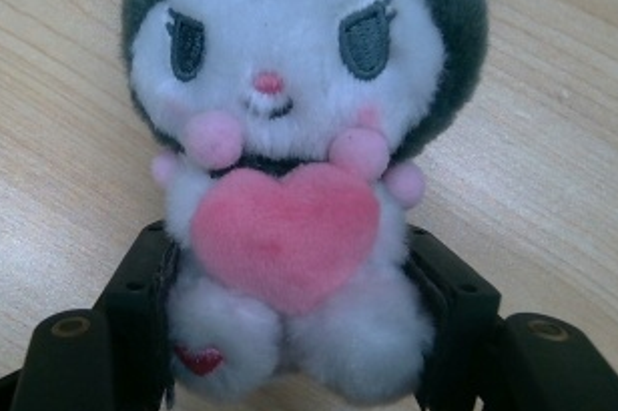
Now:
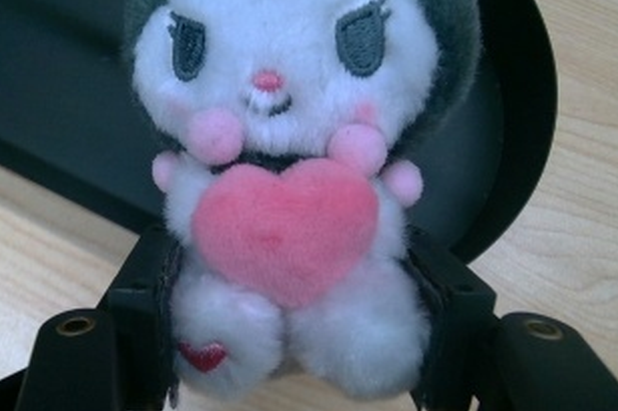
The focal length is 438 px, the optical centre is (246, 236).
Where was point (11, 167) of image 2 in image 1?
out of view
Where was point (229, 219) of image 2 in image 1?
moved
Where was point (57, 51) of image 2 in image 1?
out of view
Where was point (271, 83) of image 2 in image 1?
moved
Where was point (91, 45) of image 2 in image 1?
out of view
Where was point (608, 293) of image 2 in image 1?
out of view
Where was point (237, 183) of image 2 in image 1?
moved
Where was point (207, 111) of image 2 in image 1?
moved
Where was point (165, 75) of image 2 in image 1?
moved
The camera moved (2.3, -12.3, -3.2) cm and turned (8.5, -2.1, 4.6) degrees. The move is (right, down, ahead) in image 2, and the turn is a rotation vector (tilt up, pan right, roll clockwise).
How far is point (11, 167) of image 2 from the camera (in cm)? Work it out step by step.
Same point in image 1: out of view, so can't triangulate
Depth by eye ≈ 16.9 cm
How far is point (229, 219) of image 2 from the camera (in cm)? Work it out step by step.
Same point in image 1: it moved, so can't triangulate
Depth by eye ≈ 6.1 cm
